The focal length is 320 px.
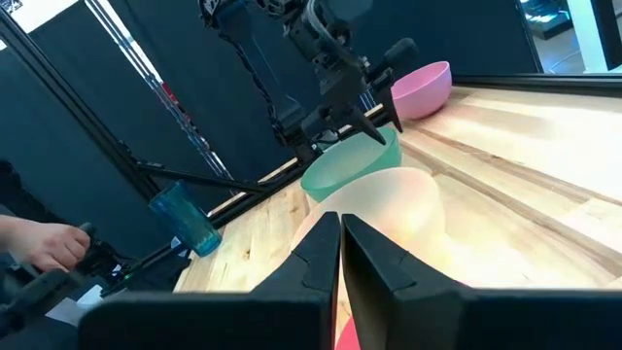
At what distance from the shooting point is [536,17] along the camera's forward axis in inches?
111.61

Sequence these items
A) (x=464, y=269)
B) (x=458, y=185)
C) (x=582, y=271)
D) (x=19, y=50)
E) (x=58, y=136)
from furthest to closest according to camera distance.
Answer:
(x=58, y=136)
(x=19, y=50)
(x=458, y=185)
(x=464, y=269)
(x=582, y=271)

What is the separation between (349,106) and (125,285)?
722mm

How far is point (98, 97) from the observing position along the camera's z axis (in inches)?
62.16

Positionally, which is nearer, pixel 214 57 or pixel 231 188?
pixel 231 188

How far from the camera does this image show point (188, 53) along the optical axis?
1.543 metres

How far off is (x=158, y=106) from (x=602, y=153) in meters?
1.718

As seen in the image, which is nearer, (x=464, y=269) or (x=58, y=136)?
(x=464, y=269)

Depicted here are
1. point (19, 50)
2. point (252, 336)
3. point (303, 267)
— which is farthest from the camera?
point (19, 50)

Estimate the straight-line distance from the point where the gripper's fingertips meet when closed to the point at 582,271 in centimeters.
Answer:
23.0

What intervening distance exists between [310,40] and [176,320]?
0.412 metres

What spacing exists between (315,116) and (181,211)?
389mm

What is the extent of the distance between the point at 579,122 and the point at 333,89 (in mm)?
289

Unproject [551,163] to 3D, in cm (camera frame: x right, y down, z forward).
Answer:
(26.0, -1.3, 33.6)

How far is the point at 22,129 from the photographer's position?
4.712 feet

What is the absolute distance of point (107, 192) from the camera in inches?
60.79

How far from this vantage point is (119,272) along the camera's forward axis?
79.7 centimetres

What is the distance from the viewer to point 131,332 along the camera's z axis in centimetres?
3.4

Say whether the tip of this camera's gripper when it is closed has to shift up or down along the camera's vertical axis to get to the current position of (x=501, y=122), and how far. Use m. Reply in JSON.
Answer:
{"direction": "up", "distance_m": 0.098}

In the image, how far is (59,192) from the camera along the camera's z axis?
153.2 centimetres

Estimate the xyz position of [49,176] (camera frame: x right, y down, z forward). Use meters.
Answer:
(-1.258, 0.003, 1.507)

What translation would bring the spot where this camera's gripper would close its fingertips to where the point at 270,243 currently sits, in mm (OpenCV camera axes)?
(-79, 100, 445)

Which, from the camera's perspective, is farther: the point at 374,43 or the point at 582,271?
the point at 374,43

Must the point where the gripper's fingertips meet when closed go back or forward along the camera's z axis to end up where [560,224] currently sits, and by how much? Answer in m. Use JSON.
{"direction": "forward", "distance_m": 0.162}

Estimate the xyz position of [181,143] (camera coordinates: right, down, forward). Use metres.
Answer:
(-0.688, -0.173, 1.686)

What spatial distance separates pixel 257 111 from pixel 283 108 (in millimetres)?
996

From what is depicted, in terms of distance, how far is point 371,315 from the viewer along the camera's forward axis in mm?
72
